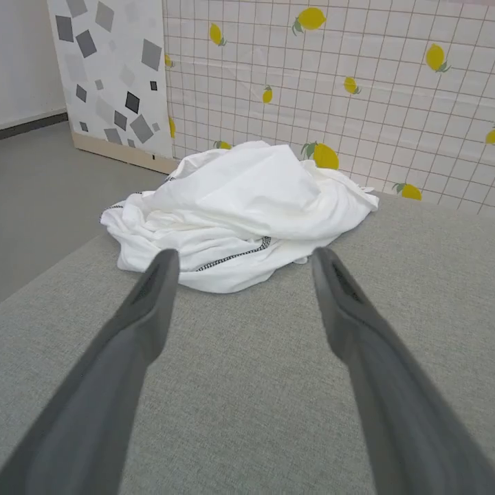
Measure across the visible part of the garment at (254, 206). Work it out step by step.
Real span ≈ 24.7 cm
Edges: (117, 263), (338, 172)
Apparent span = √((338 − 117)² + (263 − 172)²) = 239 px
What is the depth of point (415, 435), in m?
0.055
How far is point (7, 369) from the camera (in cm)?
24.3
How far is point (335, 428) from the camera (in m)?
0.205
